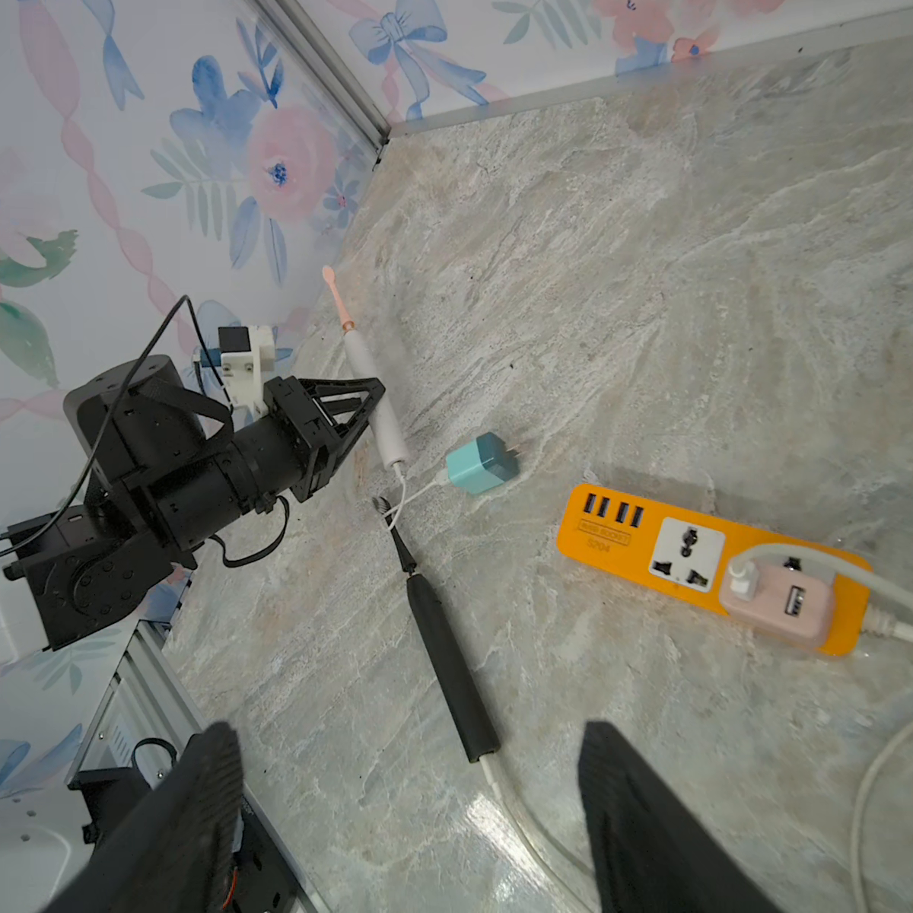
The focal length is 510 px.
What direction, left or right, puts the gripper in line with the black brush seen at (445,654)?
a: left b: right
b

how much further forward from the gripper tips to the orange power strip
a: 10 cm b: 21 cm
b

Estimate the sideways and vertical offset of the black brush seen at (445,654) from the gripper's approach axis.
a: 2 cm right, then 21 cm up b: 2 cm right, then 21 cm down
b

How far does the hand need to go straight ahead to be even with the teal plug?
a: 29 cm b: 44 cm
a

